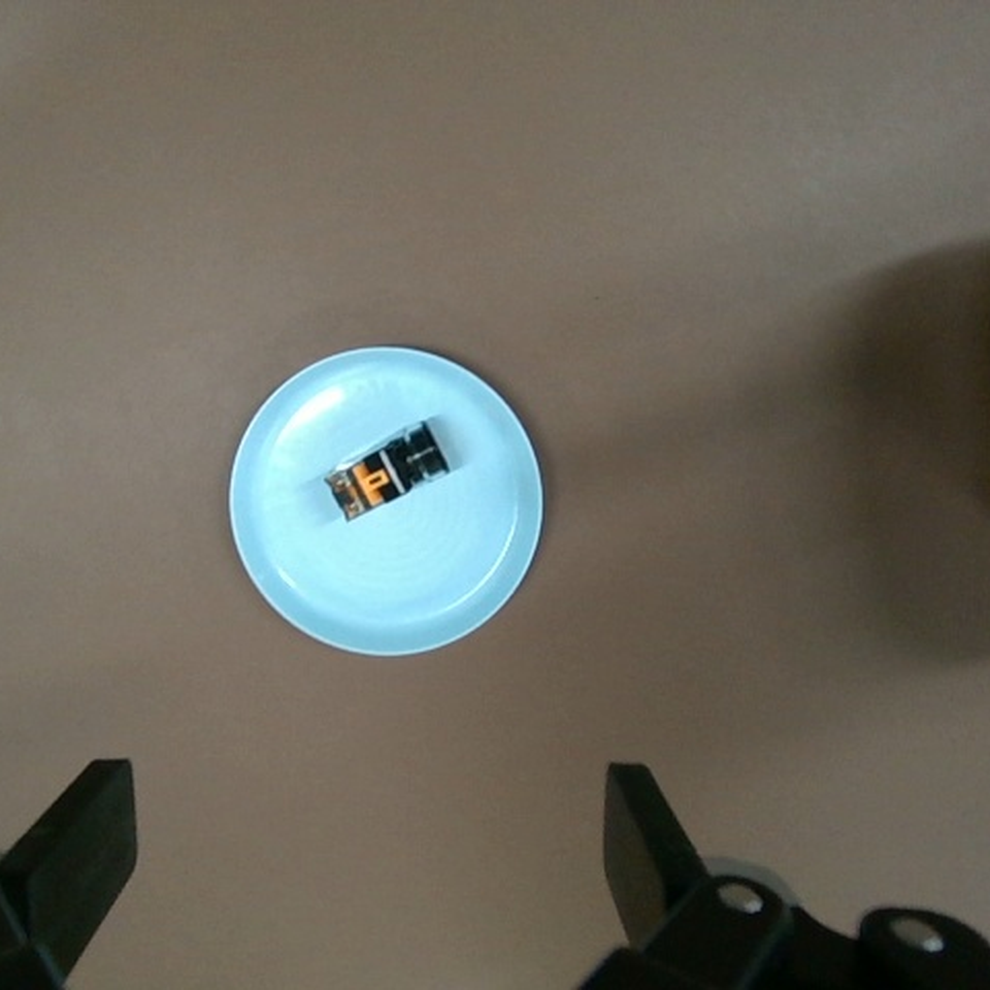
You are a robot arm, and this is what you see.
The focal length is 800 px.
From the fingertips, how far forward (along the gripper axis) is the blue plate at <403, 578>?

The approach depth from the fingertips to the blue plate at <403, 578> is about 32.7 centimetres.

